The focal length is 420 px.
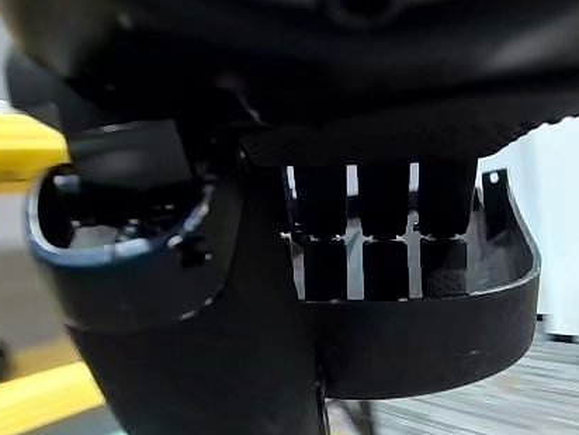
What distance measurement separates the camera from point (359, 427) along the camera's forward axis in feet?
3.07

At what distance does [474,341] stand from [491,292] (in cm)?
1.3

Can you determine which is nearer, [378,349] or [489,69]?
[489,69]

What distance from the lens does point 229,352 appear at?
72 mm

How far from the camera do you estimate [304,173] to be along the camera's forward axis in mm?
121

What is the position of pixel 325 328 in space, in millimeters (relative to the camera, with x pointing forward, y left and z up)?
(91, -8, -24)

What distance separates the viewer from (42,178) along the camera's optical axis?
7.2 centimetres

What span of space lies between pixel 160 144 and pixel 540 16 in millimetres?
51

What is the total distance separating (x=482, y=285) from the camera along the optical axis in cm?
13.3

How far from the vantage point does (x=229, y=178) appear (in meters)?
0.07

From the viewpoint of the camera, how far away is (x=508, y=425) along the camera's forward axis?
130.0cm

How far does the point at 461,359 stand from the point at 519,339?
0.02 m

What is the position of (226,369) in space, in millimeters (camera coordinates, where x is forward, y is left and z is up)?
(72, 11, -26)

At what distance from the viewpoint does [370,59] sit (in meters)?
0.06

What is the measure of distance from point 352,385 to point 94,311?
5.8cm

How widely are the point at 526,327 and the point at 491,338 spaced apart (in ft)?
0.05

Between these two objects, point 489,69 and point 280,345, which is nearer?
point 489,69

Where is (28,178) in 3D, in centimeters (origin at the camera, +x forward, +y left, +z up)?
(77.2, 42.8, 5.9)

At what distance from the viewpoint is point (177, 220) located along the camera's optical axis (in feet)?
0.22

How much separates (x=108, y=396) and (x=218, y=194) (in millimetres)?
42
